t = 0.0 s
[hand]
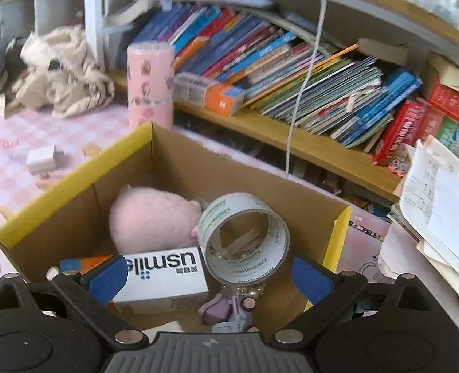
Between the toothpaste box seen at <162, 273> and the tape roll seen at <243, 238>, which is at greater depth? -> the tape roll
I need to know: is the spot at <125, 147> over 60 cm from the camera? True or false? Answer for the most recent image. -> false
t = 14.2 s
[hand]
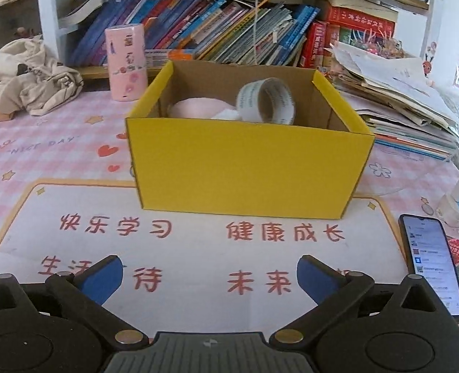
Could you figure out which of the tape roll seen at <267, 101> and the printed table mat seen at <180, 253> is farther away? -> the tape roll
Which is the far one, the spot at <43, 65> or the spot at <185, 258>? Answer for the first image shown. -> the spot at <43, 65>
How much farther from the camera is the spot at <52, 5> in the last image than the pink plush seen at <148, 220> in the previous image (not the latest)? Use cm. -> 17.5 cm
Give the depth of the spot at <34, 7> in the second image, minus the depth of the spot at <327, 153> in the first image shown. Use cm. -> 17.1 cm
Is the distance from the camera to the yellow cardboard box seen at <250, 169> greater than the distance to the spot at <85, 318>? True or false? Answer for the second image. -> true
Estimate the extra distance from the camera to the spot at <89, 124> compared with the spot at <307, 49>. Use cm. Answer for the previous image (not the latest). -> 7.2 cm
